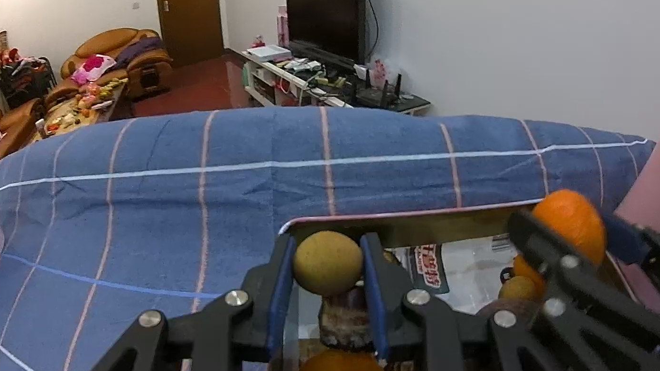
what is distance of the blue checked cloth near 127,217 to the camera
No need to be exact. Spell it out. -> Nineteen centimetres.
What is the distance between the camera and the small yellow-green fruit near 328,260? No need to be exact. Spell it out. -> Ten centimetres.
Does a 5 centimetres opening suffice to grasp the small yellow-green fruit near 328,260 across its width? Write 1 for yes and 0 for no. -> 1
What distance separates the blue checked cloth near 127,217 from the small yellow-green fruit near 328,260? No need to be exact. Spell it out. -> Eighteen centimetres.
